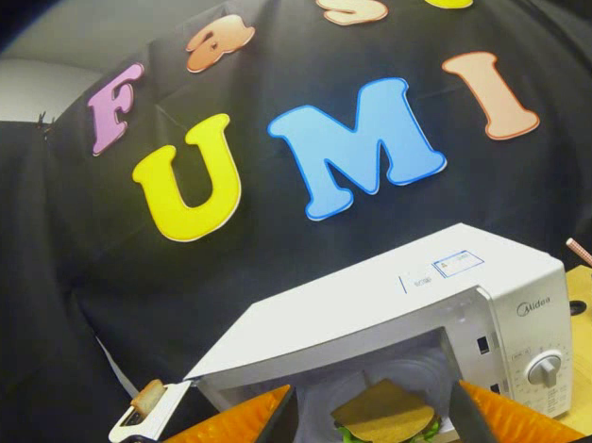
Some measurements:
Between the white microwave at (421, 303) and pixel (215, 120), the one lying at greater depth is pixel (215, 120).
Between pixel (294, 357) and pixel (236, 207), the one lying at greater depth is pixel (236, 207).
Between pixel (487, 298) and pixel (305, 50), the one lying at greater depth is pixel (305, 50).
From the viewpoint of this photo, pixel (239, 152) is 73 centimetres away.
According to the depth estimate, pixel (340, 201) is 68 centimetres from the camera.
